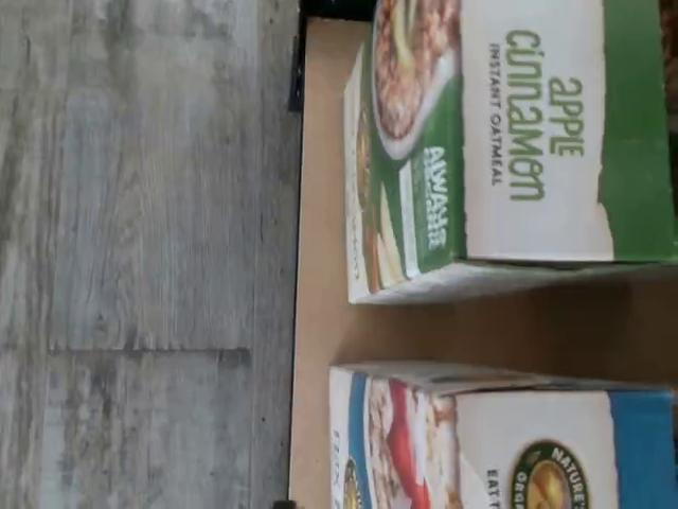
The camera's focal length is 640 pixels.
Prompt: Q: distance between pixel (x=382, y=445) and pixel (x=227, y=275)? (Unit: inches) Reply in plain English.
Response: 10 inches

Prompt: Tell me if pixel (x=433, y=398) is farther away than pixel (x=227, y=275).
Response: no

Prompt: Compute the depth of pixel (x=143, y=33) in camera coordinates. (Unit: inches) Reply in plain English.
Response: 18 inches or so.

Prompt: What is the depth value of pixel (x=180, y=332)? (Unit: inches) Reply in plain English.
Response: I'd estimate 17 inches.

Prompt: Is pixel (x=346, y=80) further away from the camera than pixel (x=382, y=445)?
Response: yes

